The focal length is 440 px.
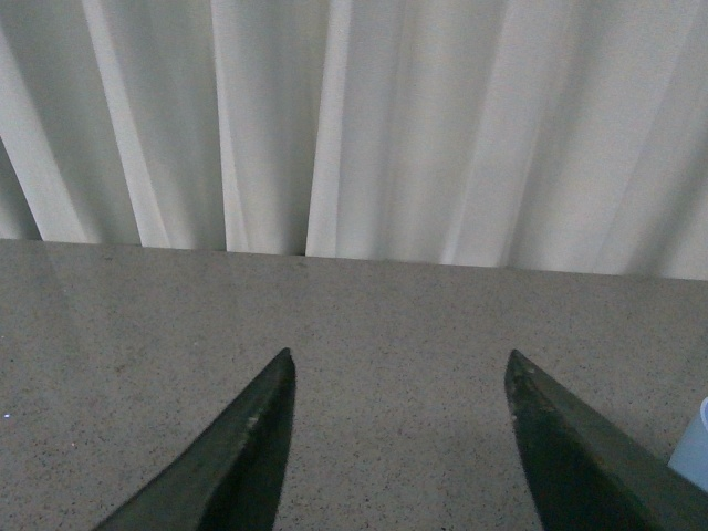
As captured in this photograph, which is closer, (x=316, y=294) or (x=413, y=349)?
(x=413, y=349)

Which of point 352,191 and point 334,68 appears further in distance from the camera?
point 352,191

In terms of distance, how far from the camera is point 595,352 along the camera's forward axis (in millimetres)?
496

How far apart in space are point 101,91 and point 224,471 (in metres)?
0.640

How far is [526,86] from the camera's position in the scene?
511mm

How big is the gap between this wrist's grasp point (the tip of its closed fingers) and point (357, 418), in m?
0.329

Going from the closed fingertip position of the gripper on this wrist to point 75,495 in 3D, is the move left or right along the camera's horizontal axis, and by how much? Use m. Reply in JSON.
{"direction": "left", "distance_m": 0.226}

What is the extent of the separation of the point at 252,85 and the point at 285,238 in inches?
8.86

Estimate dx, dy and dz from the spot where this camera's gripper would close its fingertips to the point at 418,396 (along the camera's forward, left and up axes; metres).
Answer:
(0.334, -0.055, -0.102)

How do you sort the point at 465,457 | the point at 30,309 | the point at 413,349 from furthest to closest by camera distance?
the point at 30,309, the point at 413,349, the point at 465,457

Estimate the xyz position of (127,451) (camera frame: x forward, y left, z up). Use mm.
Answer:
(374, 193, -154)

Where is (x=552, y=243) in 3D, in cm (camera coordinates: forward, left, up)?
(63.3, -28.6, 4.0)

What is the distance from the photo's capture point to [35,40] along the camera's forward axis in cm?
52.9

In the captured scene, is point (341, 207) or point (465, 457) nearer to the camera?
point (465, 457)

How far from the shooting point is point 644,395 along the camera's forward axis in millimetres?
441

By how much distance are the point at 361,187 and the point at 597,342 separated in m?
0.350

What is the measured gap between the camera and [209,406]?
1.377ft

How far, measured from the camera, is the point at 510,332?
52.5cm

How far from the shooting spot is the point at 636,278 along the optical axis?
64.0cm

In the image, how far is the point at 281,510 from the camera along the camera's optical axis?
33.3cm

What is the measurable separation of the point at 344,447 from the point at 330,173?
35.0 centimetres

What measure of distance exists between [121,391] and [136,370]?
2.9 centimetres

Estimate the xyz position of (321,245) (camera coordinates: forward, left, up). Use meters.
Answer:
(0.665, 0.049, 0.040)

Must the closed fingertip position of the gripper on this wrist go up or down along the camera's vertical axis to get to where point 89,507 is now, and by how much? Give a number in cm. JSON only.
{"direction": "down", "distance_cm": 15.8}

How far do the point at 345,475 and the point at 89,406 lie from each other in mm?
254

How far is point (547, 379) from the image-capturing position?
0.087 metres

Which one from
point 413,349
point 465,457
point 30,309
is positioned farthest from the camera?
point 30,309
